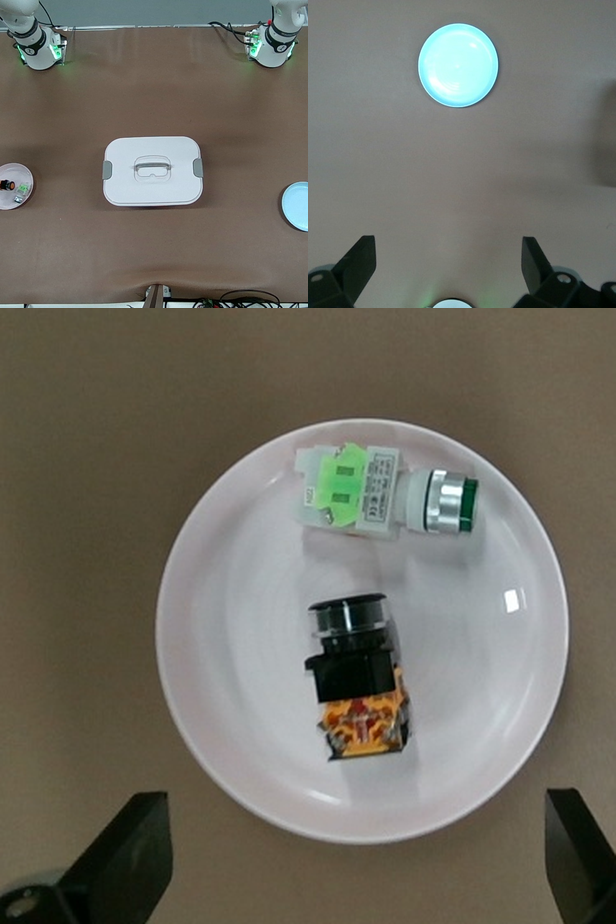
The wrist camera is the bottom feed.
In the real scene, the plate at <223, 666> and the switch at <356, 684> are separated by 0.075 metres, point to point.
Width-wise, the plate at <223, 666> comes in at 0.185 metres.
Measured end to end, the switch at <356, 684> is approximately 0.065 metres.
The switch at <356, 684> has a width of 0.037 metres.
